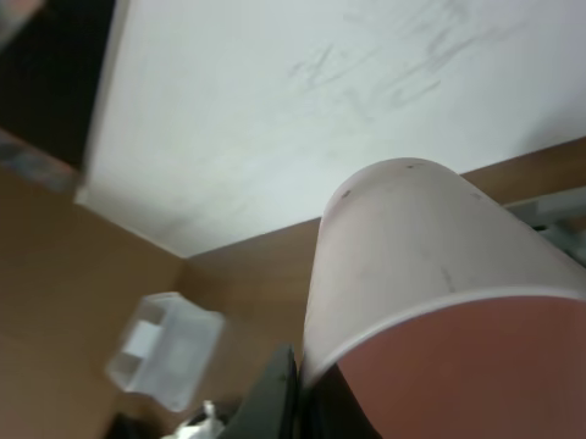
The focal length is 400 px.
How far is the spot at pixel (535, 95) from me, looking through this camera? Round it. 32 cm
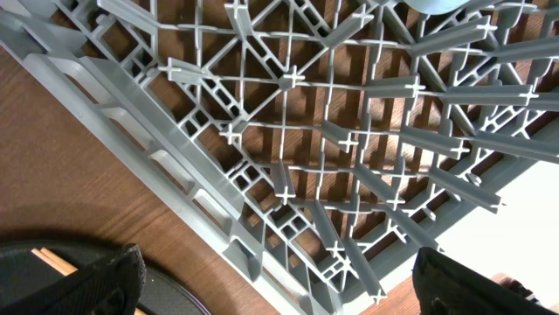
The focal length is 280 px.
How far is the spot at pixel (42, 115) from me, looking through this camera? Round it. 26 cm
